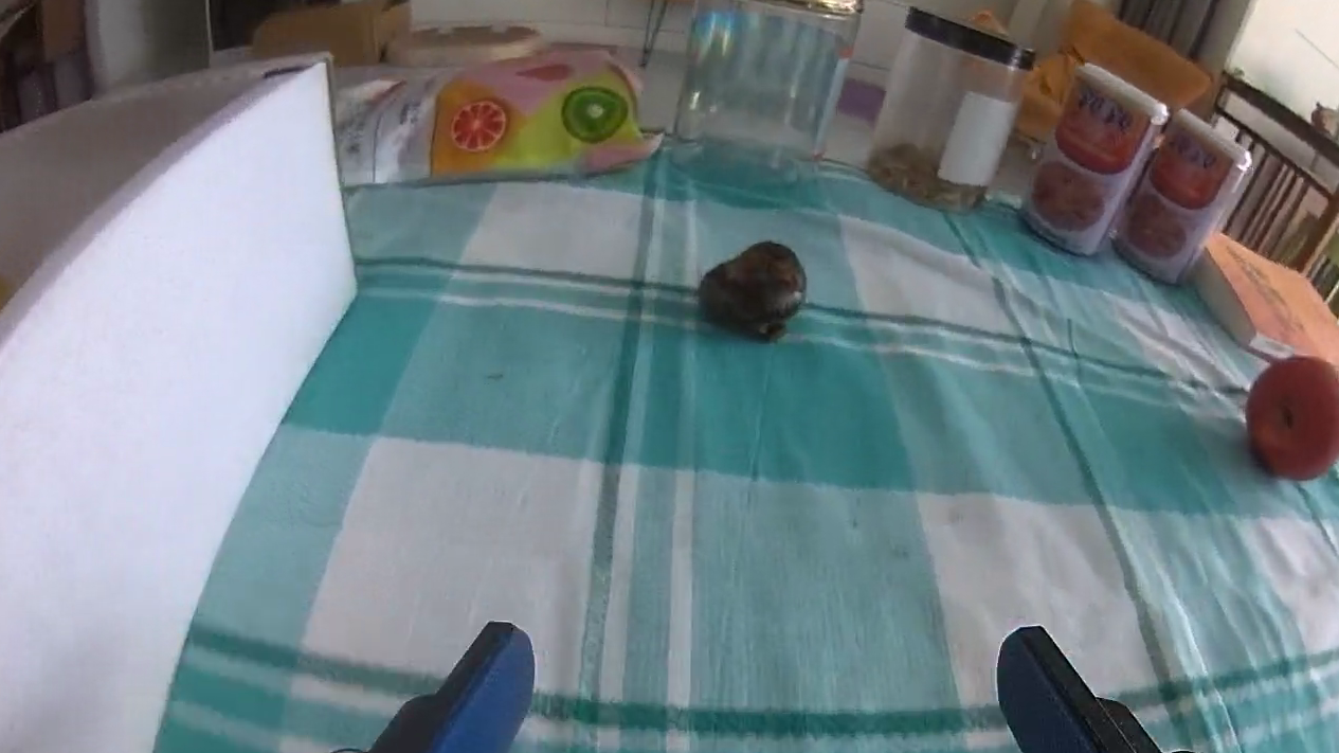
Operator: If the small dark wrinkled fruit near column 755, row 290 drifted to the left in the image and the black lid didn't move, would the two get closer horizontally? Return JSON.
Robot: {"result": "no"}
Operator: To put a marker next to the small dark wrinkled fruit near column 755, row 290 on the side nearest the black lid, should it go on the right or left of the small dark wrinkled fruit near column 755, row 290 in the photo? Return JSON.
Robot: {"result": "right"}
